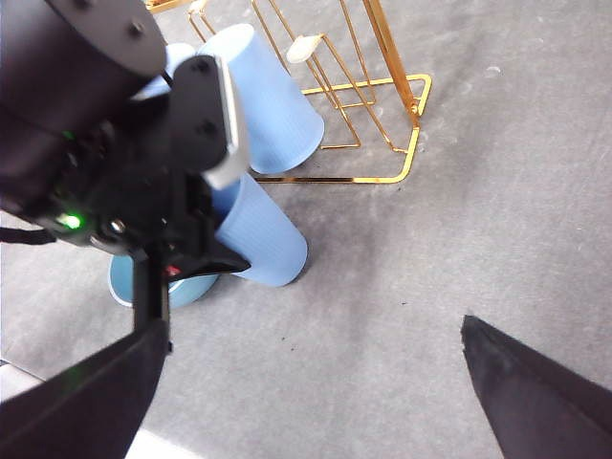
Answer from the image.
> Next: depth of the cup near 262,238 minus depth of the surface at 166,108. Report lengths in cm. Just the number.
9.5
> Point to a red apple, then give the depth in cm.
Not in frame
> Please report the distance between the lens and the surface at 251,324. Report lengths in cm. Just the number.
38.0
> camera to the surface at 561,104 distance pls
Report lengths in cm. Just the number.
34.5
